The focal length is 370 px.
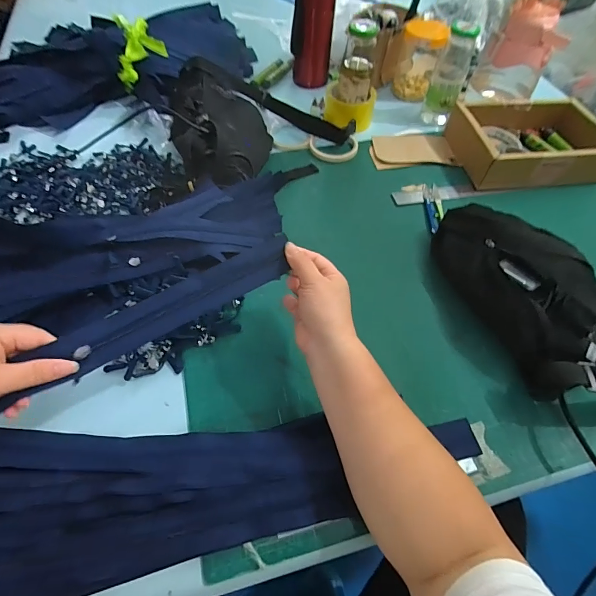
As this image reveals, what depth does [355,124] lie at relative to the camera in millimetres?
692

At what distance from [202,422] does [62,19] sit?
111.6 cm

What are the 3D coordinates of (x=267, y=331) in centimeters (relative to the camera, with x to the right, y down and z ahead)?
(-3.8, 4.3, 46.8)

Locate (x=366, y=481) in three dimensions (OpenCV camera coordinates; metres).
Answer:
(0.061, 0.162, 0.326)

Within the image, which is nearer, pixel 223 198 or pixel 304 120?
pixel 223 198

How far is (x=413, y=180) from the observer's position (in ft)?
2.101

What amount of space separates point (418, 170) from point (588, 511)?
0.785m

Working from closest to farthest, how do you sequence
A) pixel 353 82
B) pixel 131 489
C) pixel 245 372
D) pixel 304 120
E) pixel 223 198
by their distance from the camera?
1. pixel 131 489
2. pixel 245 372
3. pixel 223 198
4. pixel 353 82
5. pixel 304 120

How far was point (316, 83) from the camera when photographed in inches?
31.56

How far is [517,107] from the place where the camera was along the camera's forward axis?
676 millimetres

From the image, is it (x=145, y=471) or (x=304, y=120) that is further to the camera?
(x=304, y=120)

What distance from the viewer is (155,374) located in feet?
1.419

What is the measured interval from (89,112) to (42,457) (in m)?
0.634

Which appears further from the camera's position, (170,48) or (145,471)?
(170,48)

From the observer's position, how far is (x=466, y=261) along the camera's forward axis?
1.592 ft

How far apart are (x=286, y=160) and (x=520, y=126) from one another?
1.503ft

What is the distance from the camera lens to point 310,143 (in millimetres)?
686

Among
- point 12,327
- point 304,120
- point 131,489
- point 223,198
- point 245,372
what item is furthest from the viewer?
point 304,120

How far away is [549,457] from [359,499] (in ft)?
0.724

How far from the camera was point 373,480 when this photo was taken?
32.1 cm

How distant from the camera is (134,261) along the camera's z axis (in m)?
0.468

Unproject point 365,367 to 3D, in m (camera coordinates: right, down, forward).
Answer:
(0.062, 0.063, 0.337)

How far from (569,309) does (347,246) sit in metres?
0.288
